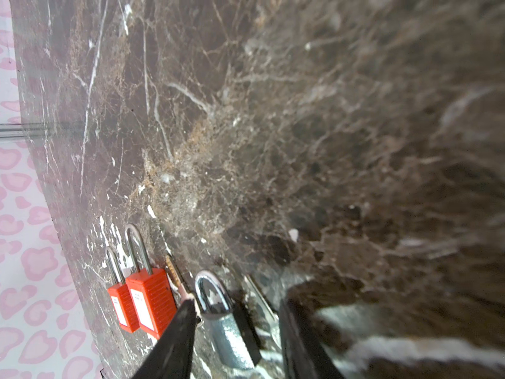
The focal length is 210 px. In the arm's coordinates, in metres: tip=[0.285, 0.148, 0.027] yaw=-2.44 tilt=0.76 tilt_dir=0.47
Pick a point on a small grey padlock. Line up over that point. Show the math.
Small grey padlock: pixel (226, 331)
Spot straight below the gripper: (257, 288)
Gap right in the image ≈ -0.011 m
Gap up in the image ≈ -0.025 m
Image right, in the arm's axes = (cos(yaw), sin(yaw)) = (cos(-2.44), sin(-2.44)) = (-0.764, -0.645)
Image up, in the arm's axes = (-sin(yaw), cos(yaw)) = (0.645, -0.764)
Move = gap right · image right + gap up · image up = -0.011 · (-0.764, -0.645) + (-0.025) · (0.645, -0.764) = (-0.008, 0.026) m
Target = tip + move = (0.285, 0.148) + (-0.008, 0.026) = (0.277, 0.174) m
Length of the move = √((-0.008)² + 0.026²) = 0.027 m
Already lined up (within 0.02 m)? 0.027 ≥ 0.02, so no
